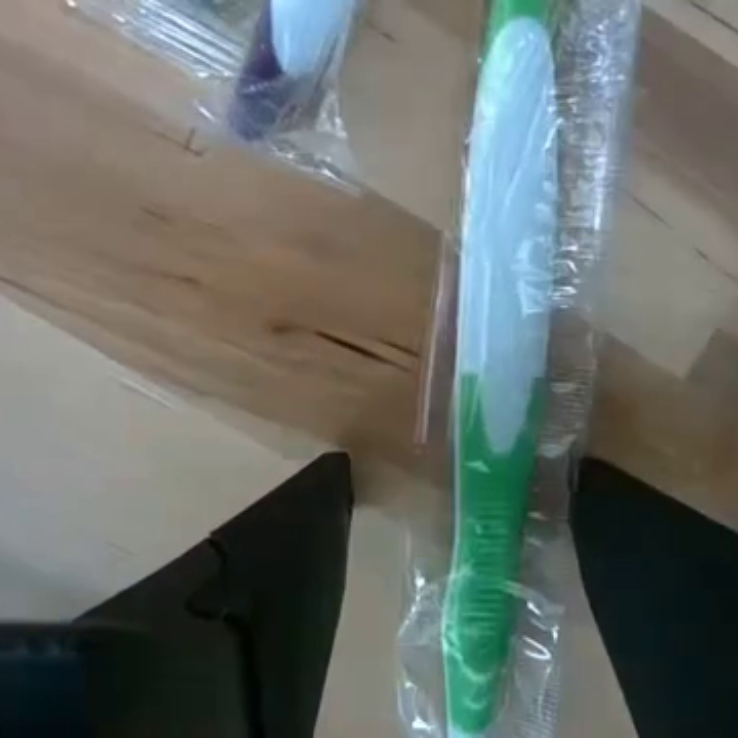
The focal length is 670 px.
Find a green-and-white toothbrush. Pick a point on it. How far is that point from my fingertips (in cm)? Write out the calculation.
Where the fingertips would meet: pixel (479, 493), depth: about 11.0 cm
Green-and-white toothbrush: pixel (509, 214), depth: about 9.2 cm
Ahead = object depth - fingertip depth = 9.2 - 11.0 = -1.8 cm
Right of the fingertips: about 0.3 cm
Down from the fingertips: about -4.2 cm
Distance = sqrt(ahead^2 + right^2 + down^2) = sqrt((-1.8)^2 + 0.3^2 + (-4.2)^2) = 4.6 cm
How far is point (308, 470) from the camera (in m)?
0.094
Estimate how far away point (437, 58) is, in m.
0.095
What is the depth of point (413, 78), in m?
0.096
